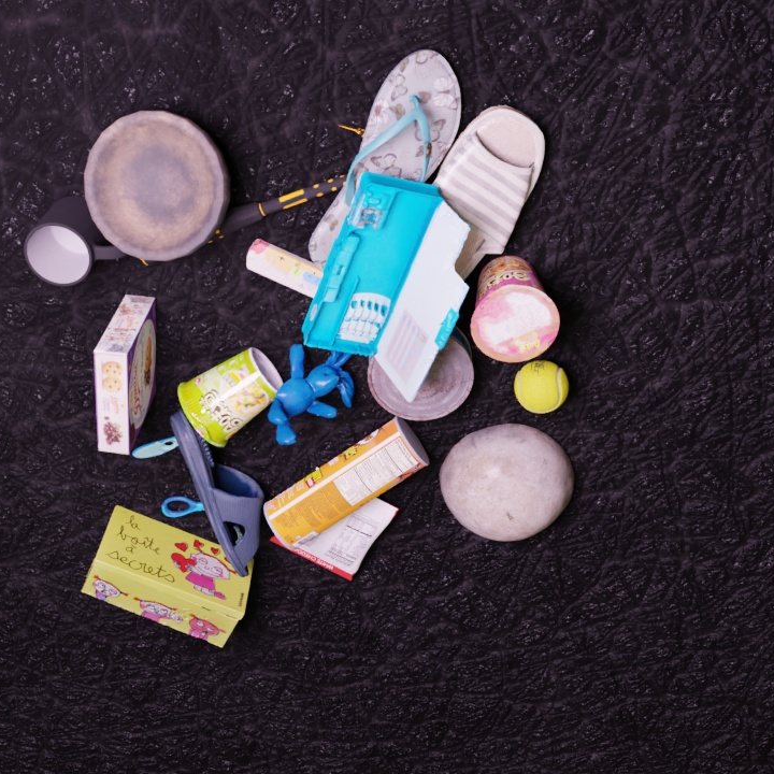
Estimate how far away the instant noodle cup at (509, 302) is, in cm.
113.8
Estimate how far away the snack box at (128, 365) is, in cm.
120.9
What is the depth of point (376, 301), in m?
1.067
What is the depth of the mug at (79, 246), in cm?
115.2
